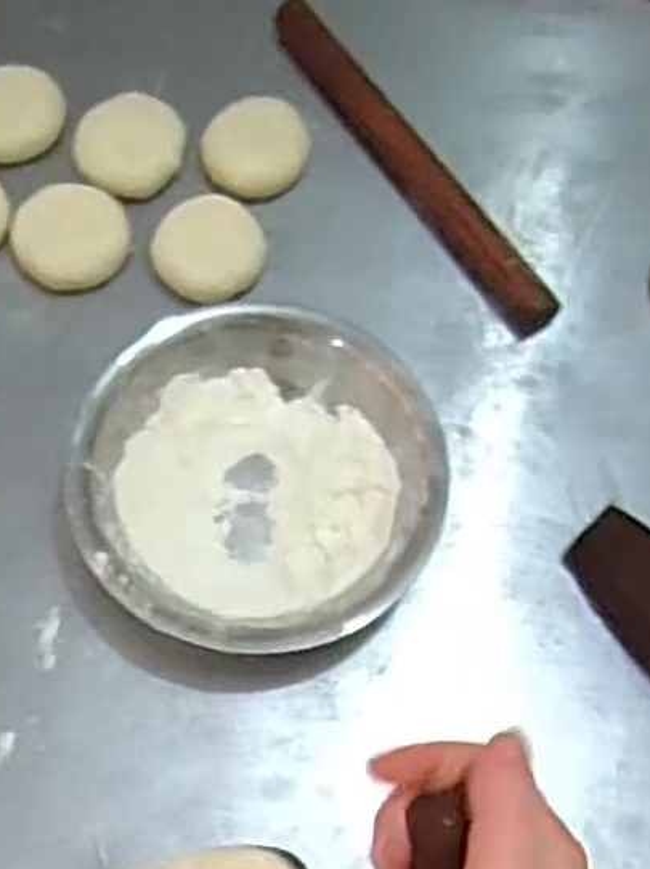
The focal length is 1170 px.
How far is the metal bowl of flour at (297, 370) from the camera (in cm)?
61.8
